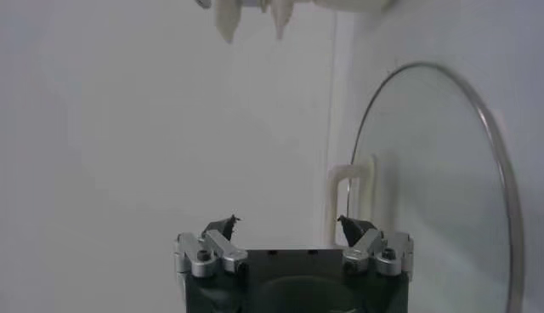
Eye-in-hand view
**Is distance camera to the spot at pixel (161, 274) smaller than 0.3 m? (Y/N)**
N

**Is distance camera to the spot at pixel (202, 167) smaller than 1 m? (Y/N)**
Y

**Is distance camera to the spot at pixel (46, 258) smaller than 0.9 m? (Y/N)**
Y

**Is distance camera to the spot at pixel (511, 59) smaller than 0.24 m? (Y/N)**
Y

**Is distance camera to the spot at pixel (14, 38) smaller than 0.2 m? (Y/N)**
N

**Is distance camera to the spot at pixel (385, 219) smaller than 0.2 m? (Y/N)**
N

